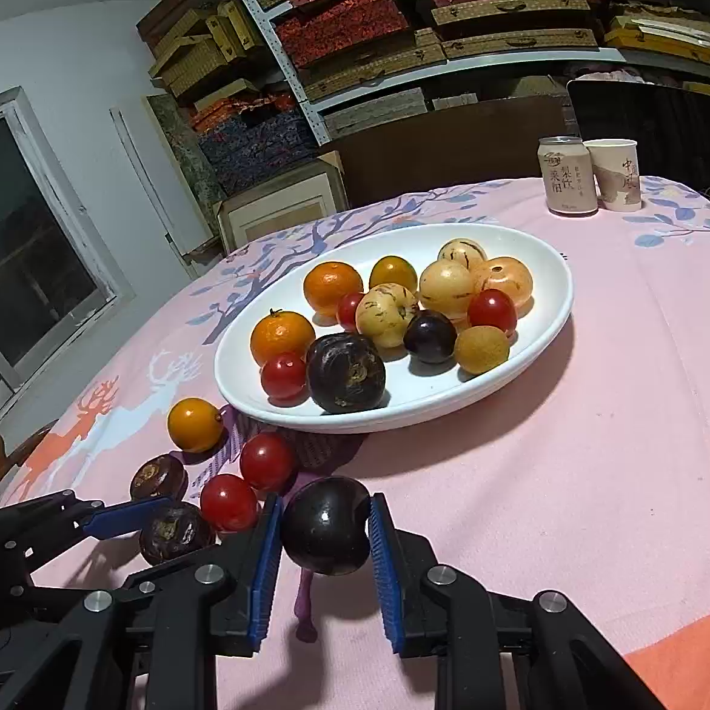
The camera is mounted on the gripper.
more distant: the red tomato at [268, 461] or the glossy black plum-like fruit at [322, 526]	the red tomato
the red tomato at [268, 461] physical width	3.0 cm
